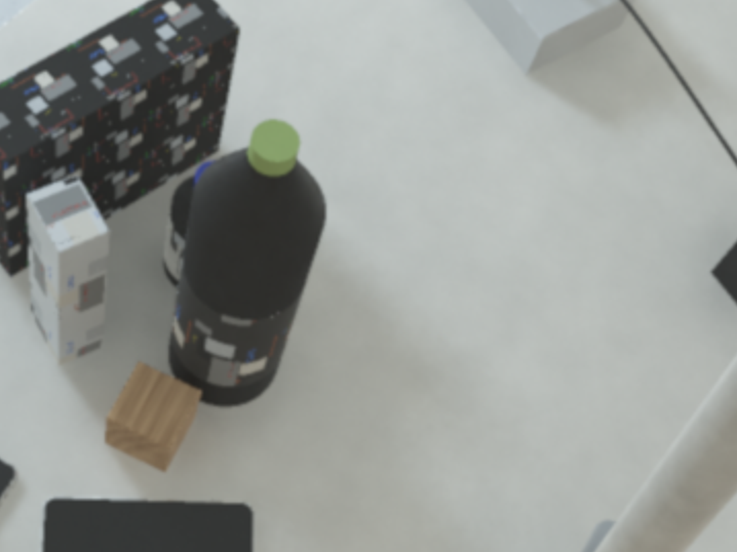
(1) The point at (x=79, y=323) is how far from the camera? Report lengths in inches.
Solution: Roughly 42.6 inches
(2) Along the viewing direction, how far away is the point at (x=288, y=72)? Report lengths in inches.
Solution: Roughly 51.1 inches
(3) nearer the camera? the point at (x=532, y=25) or the point at (x=265, y=499)
Solution: The point at (x=265, y=499)
(4) Has the point at (x=368, y=499) got more than 80 inches of space between it and the camera? Return a boolean.
Solution: False
(5) Quick check: how far is the point at (x=409, y=58) from the point at (x=288, y=72)? Report lengths in inches.
Solution: Roughly 4.4 inches
(6) If I'm looking through this camera, how far away is the point at (x=204, y=401)? Report lengths in inches.
Solution: Roughly 44.7 inches
(7) Tell me how far into the scene the point at (x=409, y=58) sits, measured from the camera. Report lengths in inches.
Solution: Roughly 52.3 inches
